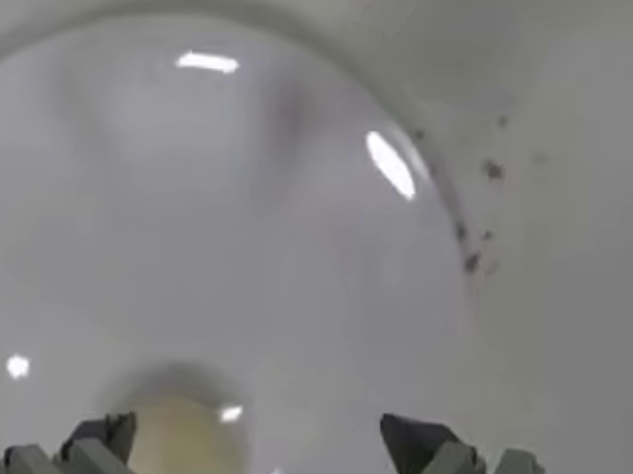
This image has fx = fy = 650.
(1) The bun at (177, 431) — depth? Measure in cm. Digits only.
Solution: 34.3
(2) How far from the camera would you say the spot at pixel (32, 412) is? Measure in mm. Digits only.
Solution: 322
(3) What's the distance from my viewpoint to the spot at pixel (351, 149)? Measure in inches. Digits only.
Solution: 14.2
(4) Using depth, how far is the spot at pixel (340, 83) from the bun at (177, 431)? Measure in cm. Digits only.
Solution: 20.7
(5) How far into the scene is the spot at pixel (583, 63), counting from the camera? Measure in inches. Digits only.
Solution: 16.5
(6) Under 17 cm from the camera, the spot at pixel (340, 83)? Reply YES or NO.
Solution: NO
